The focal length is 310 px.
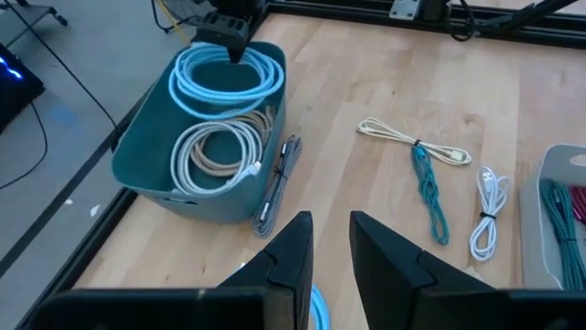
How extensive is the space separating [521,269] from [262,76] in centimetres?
41.1

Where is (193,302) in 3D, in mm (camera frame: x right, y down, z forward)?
(-12, 16, 36)

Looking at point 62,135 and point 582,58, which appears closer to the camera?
point 582,58

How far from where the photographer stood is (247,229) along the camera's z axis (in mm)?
445

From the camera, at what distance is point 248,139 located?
0.472 metres

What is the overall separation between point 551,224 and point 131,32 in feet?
9.064

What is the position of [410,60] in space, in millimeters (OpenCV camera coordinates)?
(226, -199, 587)

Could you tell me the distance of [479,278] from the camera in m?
0.364

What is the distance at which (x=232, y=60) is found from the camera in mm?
461

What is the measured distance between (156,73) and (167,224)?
6.183ft

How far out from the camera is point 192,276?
0.419 metres

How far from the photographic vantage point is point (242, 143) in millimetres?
469

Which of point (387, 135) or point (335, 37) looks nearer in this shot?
point (387, 135)

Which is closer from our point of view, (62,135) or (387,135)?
(387,135)

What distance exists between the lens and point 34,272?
4.582ft

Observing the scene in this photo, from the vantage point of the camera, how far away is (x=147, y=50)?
2.226m

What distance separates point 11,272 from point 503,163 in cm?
191.6

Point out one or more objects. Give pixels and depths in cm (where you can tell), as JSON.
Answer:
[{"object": "small white cable", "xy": [485, 214]}, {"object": "teal cable", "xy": [429, 187]}, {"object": "cream cable", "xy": [411, 143]}, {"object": "grey strap", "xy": [276, 183], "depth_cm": 46.9}]
